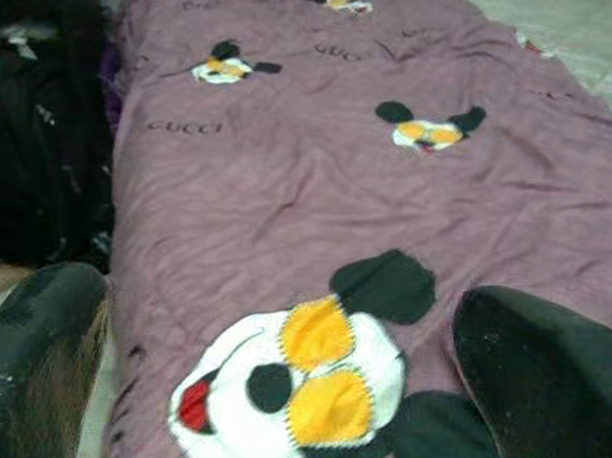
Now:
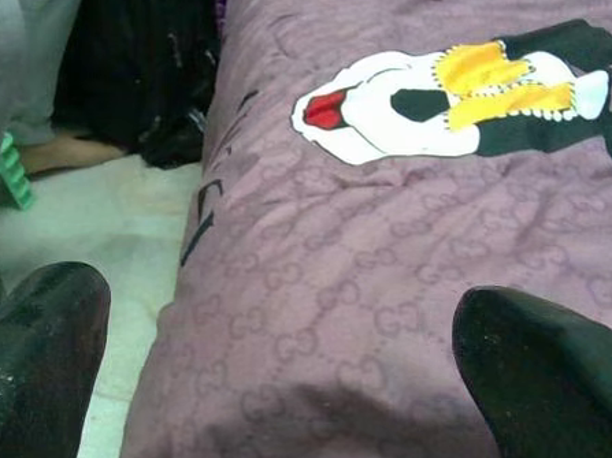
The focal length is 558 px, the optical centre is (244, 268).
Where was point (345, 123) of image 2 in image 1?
[209, 427]
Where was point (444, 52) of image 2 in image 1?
[289, 312]
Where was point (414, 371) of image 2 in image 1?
out of view
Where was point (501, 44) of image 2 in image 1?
[335, 296]
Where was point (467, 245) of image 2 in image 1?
out of view
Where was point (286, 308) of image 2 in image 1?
out of view
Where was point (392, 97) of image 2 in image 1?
[247, 381]
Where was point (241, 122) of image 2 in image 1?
[130, 395]
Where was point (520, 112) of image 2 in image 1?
[333, 439]
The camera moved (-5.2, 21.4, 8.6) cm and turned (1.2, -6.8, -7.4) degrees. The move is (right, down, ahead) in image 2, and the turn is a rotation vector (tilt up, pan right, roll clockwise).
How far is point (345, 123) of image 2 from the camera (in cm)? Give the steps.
Same point in image 1: (209, 427)
Lens distortion: small
Without the rotation = (209, 427) rotated by (-1.2, 6.8, 7.4) degrees = (254, 438)
Shift in y = 438 - 123 = 315 px
Pixels from centre = 438 - 268 = 170 px
Depth = (focal length × move down - pixels from centre × move ahead) / shift = (558 × 21.4 - 170 × 8.6) / 315 = (11941.2 - 1462) / 315 = 10479.2 / 315 = 33.3 cm
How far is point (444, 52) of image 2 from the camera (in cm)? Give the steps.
Same point in image 1: (289, 312)
Lens distortion: small
Without the rotation = (289, 312) rotated by (-1.2, 6.8, 7.4) degrees = (350, 334)
Shift in y = 334 - 52 = 282 px
Pixels from centre = 334 - 268 = 66 px
Depth = (focal length × move down - pixels from centre × move ahead) / shift = (558 × 21.4 - 66 × 8.6) / 282 = (11941.2 - 567.6) / 282 = 11373.6 / 282 = 40.3 cm
